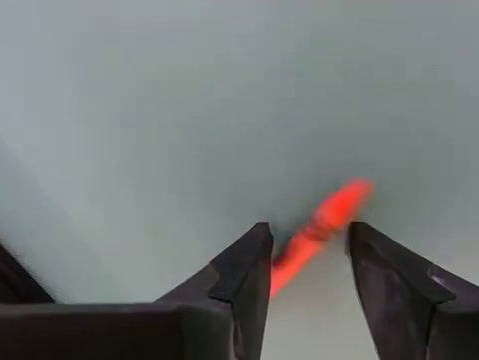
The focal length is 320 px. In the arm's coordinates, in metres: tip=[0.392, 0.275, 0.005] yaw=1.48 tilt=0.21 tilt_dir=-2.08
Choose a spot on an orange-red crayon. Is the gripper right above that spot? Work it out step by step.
Orange-red crayon: pixel (320, 229)
Spot straight below the gripper: (311, 239)
Gap right in the image ≈ 0.004 m
Gap up in the image ≈ 0.005 m
Image right, in the arm's axes = (cos(yaw), sin(yaw)) = (cos(1.48), sin(1.48)) = (0.091, 0.996)
Image up, in the arm's axes = (-sin(yaw), cos(yaw)) = (-0.996, 0.091)
Move = gap right * image right + gap up * image up = 0.004 * (0.091, 0.996) + 0.005 * (-0.996, 0.091) = (-0.005, 0.004) m
New position = tip + move = (0.392, 0.275) + (-0.005, 0.004) = (0.387, 0.279) m
Length of the move = sqrt((-0.005)^2 + 0.004^2) = 0.006 m
Lined up (within 0.02 m)? 0.006 < 0.02, so yes
